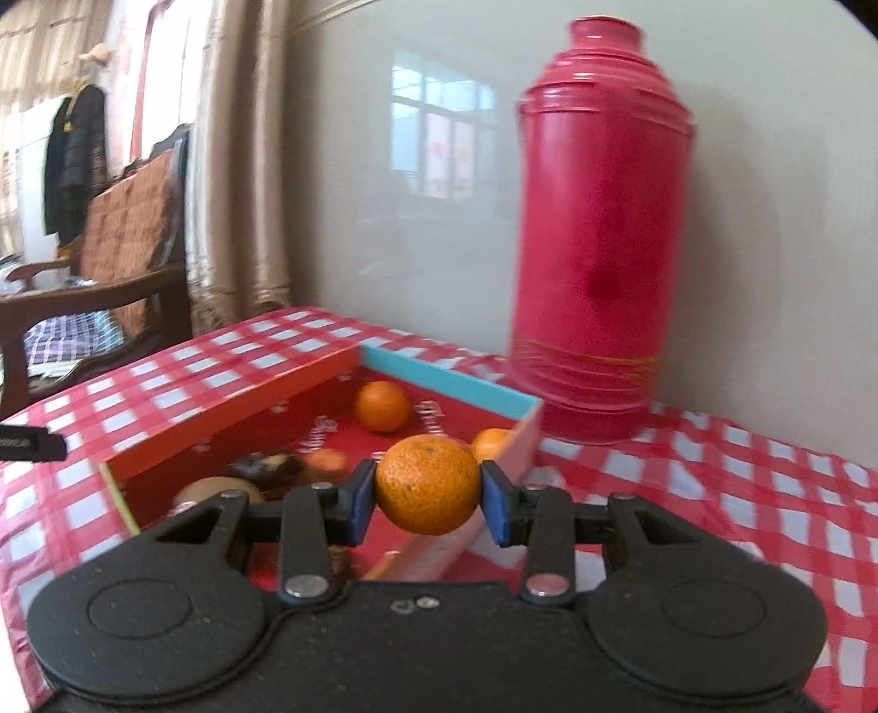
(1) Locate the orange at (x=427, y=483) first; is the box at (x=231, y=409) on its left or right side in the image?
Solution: left
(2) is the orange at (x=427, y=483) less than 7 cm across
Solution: yep
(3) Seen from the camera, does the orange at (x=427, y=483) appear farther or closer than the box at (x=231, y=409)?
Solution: closer
